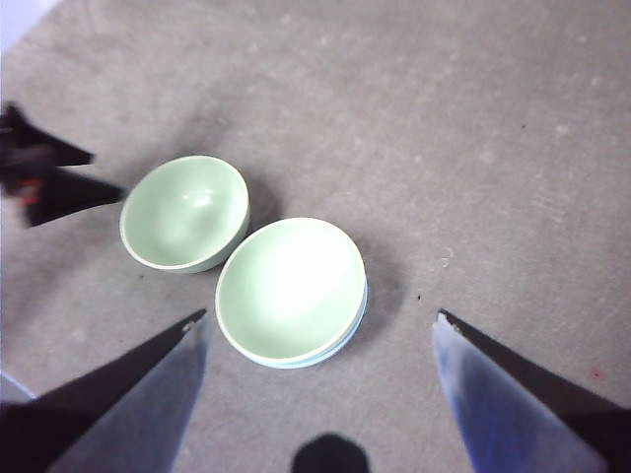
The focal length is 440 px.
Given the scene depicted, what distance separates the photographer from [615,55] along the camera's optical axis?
53.5cm

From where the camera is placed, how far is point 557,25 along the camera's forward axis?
574mm

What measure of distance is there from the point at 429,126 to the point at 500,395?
473mm

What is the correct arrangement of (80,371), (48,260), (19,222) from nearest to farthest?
(80,371)
(48,260)
(19,222)

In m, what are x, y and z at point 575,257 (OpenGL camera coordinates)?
(0.240, -0.022, -0.426)

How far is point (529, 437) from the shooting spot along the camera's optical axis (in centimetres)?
8.4

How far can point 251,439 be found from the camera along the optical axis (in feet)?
1.298

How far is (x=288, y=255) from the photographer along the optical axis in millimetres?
450

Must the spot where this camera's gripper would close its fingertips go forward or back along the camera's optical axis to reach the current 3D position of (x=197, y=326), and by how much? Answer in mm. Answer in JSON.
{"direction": "back", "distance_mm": 20}

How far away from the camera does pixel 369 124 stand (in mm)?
547

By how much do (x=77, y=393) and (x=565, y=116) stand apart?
0.553 meters

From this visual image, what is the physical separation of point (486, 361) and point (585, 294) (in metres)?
0.371

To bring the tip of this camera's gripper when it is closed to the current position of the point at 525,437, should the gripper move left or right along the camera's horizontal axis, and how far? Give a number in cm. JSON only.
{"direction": "right", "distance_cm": 3.9}

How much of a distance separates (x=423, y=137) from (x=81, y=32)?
600 mm

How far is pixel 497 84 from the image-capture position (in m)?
0.543

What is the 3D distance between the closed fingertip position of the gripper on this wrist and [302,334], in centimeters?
28.7

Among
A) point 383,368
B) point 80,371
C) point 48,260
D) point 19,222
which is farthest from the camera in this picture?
point 19,222

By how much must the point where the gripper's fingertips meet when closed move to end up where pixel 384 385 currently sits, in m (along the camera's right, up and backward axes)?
(0.054, -0.110, -0.266)

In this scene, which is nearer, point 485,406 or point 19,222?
point 485,406

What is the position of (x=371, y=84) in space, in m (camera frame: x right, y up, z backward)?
(0.062, 0.196, -0.579)

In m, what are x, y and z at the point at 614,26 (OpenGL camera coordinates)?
(0.367, 0.264, -0.558)

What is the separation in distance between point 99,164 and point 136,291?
0.670 feet

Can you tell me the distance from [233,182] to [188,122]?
168 mm

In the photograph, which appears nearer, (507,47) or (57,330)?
(57,330)

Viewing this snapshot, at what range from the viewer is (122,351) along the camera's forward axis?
454 mm

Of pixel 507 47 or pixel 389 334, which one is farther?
pixel 507 47

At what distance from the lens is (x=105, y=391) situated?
0.083 m
